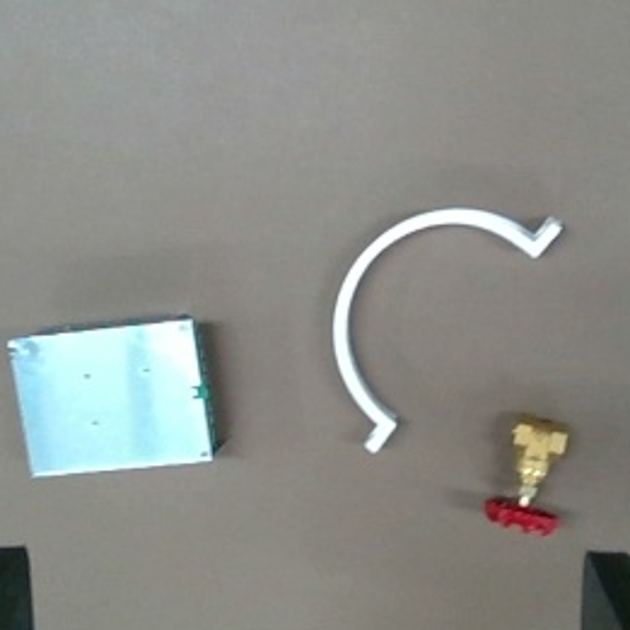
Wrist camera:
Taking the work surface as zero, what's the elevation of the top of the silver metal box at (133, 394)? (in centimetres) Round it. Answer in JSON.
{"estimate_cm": 4}
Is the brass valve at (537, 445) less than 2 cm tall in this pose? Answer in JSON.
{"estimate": false}
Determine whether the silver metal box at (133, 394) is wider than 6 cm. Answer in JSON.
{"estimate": true}
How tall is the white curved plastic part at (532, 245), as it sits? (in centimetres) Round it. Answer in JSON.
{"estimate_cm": 2}
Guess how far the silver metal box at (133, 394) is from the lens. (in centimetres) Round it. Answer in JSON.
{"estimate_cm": 63}
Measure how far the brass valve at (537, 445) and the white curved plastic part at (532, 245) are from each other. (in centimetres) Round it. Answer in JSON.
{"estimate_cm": 13}
